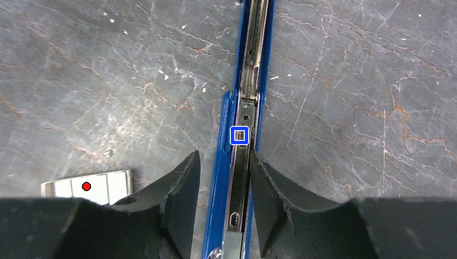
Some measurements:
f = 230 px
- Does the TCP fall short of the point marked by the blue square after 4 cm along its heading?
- no
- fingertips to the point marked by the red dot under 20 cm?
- yes
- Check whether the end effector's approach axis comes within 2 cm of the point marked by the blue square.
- yes
